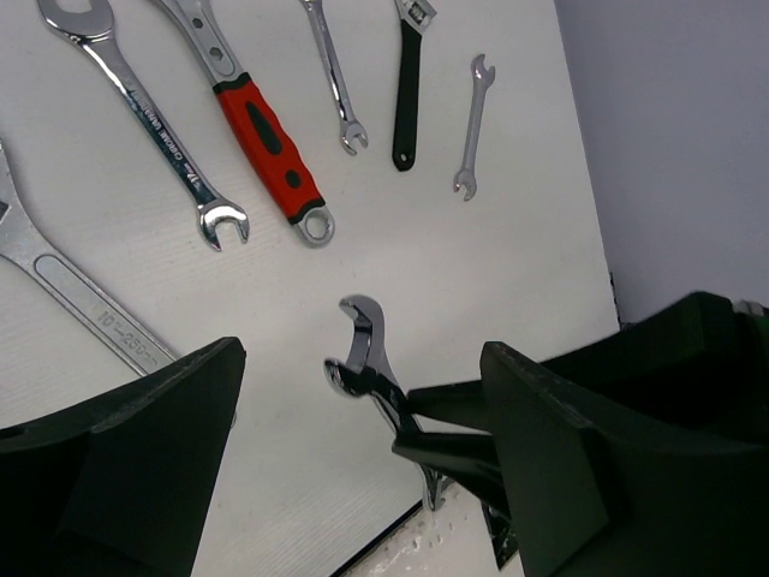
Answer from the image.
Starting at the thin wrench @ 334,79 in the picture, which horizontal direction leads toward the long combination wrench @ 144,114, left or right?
Left
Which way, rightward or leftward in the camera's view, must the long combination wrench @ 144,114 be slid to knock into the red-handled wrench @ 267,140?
Rightward
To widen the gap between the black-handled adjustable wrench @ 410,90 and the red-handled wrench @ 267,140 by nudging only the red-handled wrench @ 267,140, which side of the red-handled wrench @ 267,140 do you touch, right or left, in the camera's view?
Right
